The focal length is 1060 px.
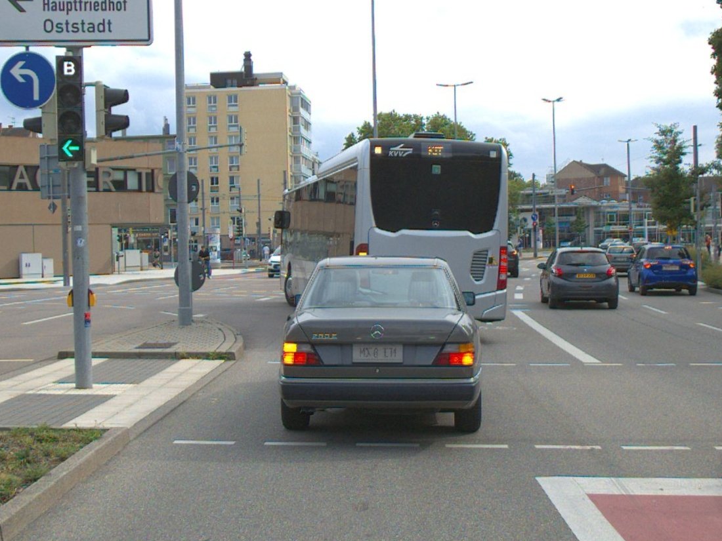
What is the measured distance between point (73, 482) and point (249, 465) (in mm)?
1367

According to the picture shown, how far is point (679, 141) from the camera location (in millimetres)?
50816

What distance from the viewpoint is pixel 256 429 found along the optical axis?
916cm

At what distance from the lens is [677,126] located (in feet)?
165

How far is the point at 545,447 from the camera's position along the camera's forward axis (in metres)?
8.32

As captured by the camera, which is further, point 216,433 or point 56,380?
point 56,380

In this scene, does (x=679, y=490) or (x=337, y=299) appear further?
(x=337, y=299)

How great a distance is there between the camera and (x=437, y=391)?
25.5 feet

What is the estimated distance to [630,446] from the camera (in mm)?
8383

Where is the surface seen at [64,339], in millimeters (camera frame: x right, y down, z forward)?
(-5074, 1125, 18087)

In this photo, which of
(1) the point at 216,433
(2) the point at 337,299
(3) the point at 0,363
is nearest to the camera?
(2) the point at 337,299

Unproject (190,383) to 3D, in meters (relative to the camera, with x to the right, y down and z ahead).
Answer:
(-1.94, 1.23, 12.08)

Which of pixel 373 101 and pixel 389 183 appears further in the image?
pixel 373 101

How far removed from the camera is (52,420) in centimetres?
955

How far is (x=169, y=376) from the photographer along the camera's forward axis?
41.8 ft

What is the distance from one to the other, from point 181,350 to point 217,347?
26.6 inches

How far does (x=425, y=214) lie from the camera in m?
16.7

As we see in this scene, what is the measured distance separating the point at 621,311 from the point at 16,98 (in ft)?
55.6

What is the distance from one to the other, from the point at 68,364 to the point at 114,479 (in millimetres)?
7093

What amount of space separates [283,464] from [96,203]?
2207 inches

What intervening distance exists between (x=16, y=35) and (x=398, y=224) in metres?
7.16

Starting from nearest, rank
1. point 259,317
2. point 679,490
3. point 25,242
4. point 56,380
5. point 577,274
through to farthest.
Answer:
point 679,490 < point 56,380 < point 259,317 < point 577,274 < point 25,242

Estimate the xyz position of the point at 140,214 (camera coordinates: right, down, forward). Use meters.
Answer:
(-13.28, -3.20, 63.44)
